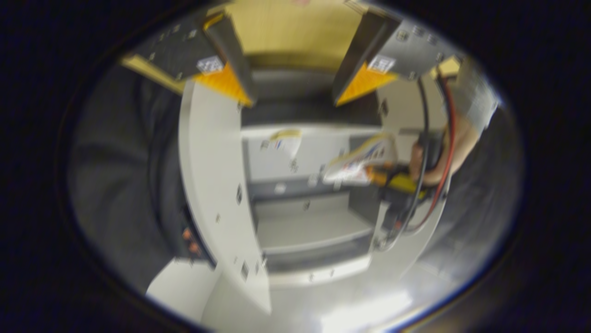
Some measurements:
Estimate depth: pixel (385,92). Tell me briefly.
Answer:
It's about 369 millimetres away.
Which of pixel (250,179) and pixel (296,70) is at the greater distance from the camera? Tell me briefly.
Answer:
Pixel (250,179) is farther.
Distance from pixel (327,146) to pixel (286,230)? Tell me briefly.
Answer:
Somewhere around 481 millimetres.
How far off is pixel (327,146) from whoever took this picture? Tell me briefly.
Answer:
That's 702 millimetres.
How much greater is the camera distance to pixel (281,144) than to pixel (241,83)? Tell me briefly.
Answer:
Roughly 316 millimetres.
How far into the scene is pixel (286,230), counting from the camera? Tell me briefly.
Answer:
593 millimetres from the camera.
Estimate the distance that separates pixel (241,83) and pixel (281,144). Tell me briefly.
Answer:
It's about 317 millimetres.
